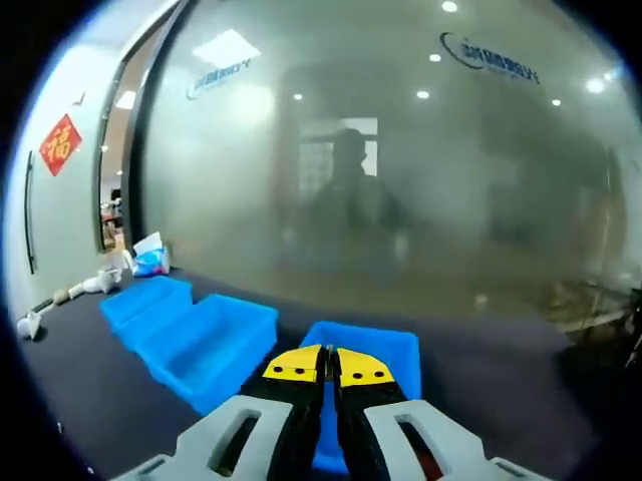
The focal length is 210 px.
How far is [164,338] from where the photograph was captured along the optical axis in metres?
0.18

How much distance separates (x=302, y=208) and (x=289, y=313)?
0.18m

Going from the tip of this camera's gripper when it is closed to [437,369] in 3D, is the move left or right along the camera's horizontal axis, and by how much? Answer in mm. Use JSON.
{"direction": "right", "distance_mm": 122}

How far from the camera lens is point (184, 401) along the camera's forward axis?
0.456ft

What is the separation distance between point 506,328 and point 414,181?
30.9cm

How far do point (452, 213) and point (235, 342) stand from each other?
0.38 m

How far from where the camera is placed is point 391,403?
0.06 meters

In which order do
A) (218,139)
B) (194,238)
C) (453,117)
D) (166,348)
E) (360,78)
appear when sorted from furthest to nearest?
1. (194,238)
2. (218,139)
3. (360,78)
4. (453,117)
5. (166,348)

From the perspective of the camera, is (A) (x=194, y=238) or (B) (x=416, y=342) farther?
(A) (x=194, y=238)

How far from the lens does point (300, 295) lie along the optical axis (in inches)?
16.24

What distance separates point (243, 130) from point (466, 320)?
56.4 cm

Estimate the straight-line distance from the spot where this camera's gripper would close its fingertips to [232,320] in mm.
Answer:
222

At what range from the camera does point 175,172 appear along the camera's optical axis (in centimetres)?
44.3

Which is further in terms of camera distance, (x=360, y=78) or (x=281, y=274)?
(x=281, y=274)

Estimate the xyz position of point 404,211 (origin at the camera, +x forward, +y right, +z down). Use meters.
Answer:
(0.324, 0.117, -0.056)

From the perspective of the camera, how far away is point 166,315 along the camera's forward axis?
245 mm

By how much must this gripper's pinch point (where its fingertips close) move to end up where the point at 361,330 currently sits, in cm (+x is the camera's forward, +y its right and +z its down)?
(9.8, 2.3, 3.9)

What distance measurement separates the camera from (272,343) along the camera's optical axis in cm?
25.1

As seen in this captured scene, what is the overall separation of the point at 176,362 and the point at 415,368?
266mm

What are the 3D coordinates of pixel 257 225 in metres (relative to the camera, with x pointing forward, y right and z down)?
(0.403, -0.147, -0.042)

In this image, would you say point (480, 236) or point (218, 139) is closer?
point (480, 236)

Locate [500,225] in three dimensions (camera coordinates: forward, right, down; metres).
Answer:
(0.280, 0.289, -0.036)

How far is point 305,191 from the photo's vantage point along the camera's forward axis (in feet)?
1.18

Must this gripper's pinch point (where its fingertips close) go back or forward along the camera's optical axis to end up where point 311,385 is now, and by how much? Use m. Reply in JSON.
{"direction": "back", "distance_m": 0.059}

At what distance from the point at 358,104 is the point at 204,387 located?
1.393ft

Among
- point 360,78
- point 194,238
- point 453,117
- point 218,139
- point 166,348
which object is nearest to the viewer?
point 166,348

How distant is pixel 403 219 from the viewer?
0.33 m
